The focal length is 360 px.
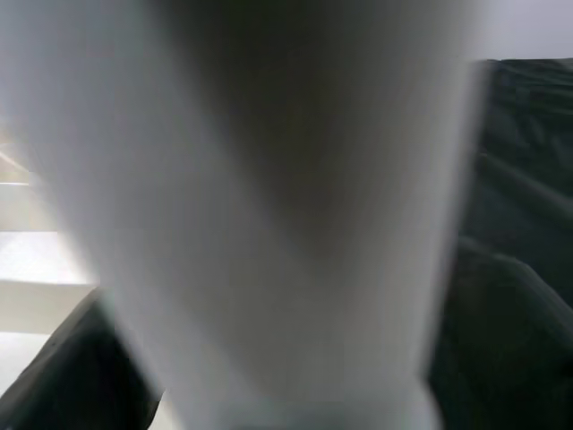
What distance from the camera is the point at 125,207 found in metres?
0.07

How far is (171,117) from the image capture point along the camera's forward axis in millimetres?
91

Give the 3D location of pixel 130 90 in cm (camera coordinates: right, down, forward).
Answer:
(-3.0, -2.3, 6.9)

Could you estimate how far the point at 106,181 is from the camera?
0.239ft

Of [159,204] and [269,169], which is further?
[269,169]

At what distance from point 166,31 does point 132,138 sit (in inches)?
0.90

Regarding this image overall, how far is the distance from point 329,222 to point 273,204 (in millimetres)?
18

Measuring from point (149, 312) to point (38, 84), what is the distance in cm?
6.2

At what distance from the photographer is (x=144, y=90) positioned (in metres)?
0.07

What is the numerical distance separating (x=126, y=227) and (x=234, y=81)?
50 millimetres

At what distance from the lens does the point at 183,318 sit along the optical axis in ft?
0.23

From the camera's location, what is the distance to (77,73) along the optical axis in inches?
2.95

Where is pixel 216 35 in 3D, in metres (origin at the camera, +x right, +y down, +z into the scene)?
(-0.014, -0.036, 0.073)

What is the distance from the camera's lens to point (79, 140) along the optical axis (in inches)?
3.02

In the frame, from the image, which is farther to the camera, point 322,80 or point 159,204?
point 322,80

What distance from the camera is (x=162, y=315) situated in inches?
2.39

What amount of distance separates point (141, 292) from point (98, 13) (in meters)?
0.07

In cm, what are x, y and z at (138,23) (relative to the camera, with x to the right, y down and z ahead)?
(-3.0, -3.7, 7.2)

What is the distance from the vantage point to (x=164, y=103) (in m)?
0.07

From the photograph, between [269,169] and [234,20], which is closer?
[234,20]

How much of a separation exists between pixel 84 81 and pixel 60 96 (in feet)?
0.03
